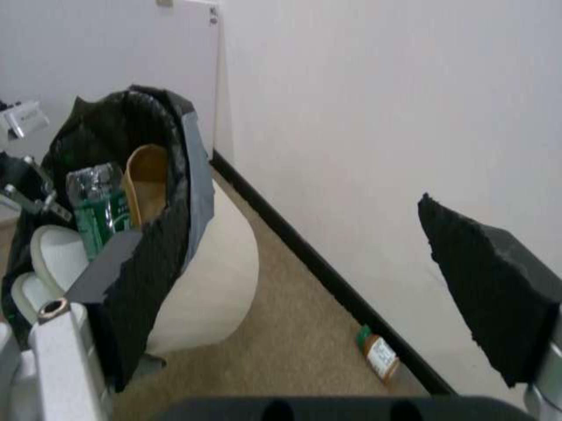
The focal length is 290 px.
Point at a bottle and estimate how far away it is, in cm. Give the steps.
Position in the image: (380, 356)
Edge pixels: (366, 360), (387, 344)
Size in the image = sqrt((387 - 366)^2 + (360 - 344)^2) = 26 px
True size: about 5.5 cm
Distance from the camera = focal length * true size / size in the image = 290 * 5.5 / 26 = 61.3 cm
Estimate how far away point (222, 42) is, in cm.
89.7
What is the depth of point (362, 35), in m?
0.56
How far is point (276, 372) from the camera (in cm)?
56.9
